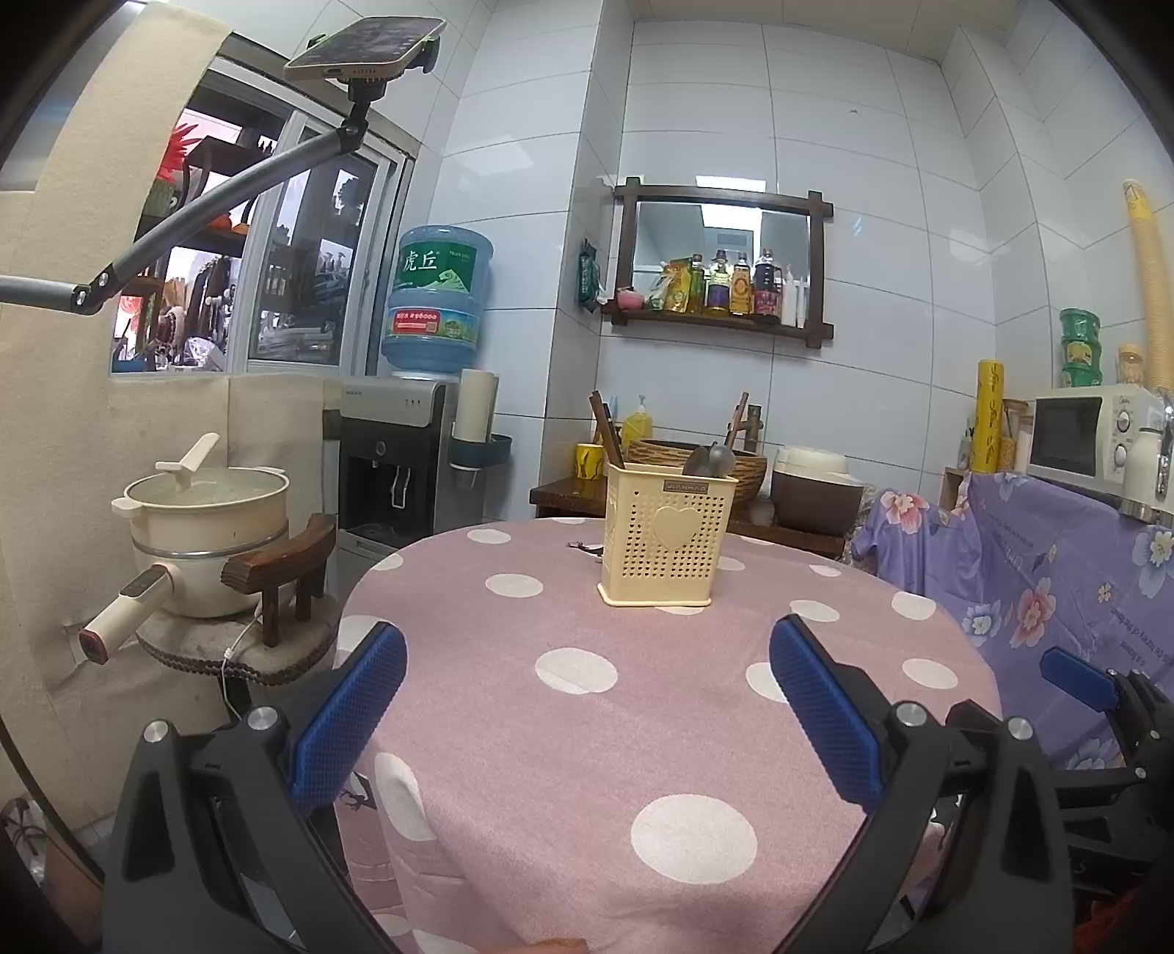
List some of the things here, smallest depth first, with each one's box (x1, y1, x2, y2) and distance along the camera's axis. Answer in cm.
1. beige plastic utensil holder: [598, 464, 737, 606], 48.6 cm
2. blue water jug: [381, 225, 493, 375], 97.3 cm
3. paper towel roll: [453, 369, 498, 443], 98.5 cm
4. black water dispenser: [338, 378, 486, 599], 102.3 cm
5. wicker basket: [626, 440, 768, 505], 106.9 cm
6. condiment bottle: [753, 249, 779, 323], 120.4 cm
7. condiment bottle: [729, 252, 754, 316], 126.3 cm
8. condiment bottle: [705, 249, 731, 316], 127.8 cm
9. condiment bottle: [687, 253, 707, 315], 129.5 cm
10. wood framed mirror: [603, 177, 834, 349], 137.6 cm

